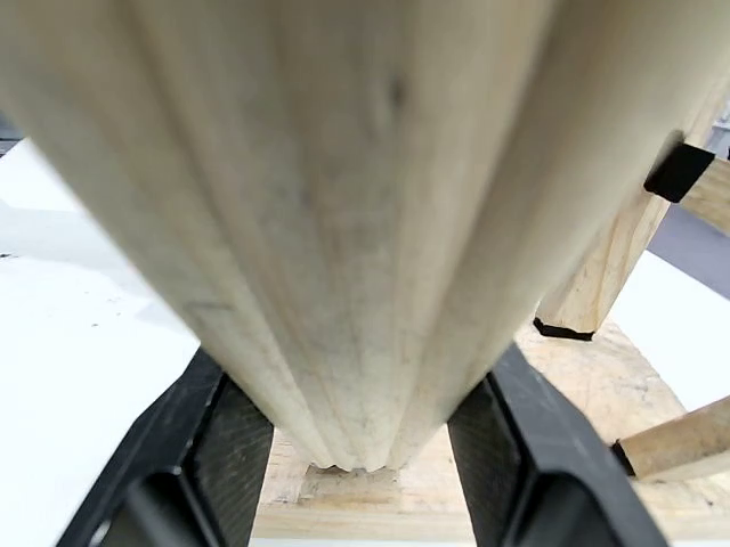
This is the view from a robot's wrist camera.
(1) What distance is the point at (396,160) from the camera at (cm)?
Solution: 3.4 centimeters
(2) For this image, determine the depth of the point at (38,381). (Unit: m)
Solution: 0.174 meters
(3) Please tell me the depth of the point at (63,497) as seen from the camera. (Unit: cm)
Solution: 13.5 centimeters
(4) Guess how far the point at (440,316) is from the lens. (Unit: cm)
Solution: 5.2 centimeters
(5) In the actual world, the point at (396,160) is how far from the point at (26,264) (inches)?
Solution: 12.5 inches
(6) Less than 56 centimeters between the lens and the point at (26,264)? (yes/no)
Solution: yes
